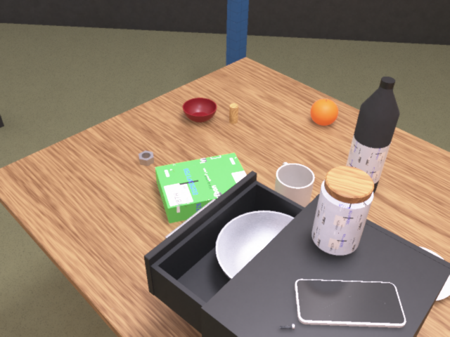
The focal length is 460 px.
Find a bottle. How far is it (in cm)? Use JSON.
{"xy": [375, 130], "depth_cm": 105.2}
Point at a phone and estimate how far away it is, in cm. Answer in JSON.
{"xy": [349, 303], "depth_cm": 65.7}
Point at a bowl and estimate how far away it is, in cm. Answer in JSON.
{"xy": [200, 109], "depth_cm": 146.0}
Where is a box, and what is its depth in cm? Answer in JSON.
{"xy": [196, 183], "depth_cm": 113.0}
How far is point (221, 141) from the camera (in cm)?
134.9
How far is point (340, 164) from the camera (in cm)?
127.8
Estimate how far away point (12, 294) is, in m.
1.947
